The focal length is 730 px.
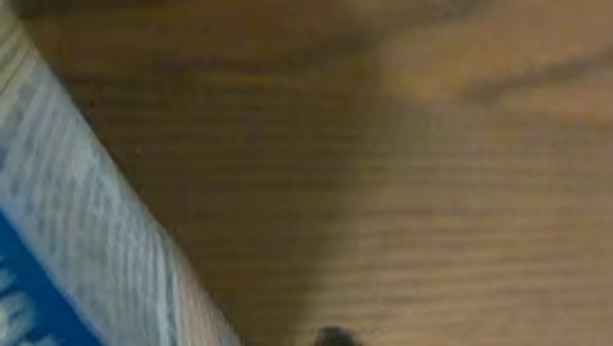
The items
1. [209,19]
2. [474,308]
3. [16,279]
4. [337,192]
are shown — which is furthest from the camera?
[474,308]

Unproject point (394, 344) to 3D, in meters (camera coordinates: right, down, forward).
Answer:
(0.021, 0.045, 0.204)

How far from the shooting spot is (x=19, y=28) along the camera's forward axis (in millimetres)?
151

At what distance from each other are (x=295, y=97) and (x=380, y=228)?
0.041 m

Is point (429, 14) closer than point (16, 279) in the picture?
No

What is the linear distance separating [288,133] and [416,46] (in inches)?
1.47

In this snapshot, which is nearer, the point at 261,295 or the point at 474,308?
the point at 261,295

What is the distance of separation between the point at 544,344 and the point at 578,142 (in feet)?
0.183

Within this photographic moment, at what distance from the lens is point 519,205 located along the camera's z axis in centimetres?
20.5

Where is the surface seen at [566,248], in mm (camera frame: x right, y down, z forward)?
(66, 19, 213)

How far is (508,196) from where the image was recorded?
203mm

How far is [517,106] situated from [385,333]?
6.7 centimetres

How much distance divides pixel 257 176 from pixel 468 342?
76mm

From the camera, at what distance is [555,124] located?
0.202 metres

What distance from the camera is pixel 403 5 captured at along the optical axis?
7.10 inches

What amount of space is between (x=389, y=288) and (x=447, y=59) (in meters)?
0.060

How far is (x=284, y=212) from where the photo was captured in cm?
18.4

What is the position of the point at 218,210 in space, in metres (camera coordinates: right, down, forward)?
(-0.022, 0.009, 0.178)

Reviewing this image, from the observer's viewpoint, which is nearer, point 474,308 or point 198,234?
point 198,234

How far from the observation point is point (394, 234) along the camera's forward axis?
7.70 inches

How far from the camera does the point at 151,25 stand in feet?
0.530

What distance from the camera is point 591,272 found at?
0.217 meters

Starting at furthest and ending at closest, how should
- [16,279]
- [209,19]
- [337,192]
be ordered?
[337,192], [209,19], [16,279]
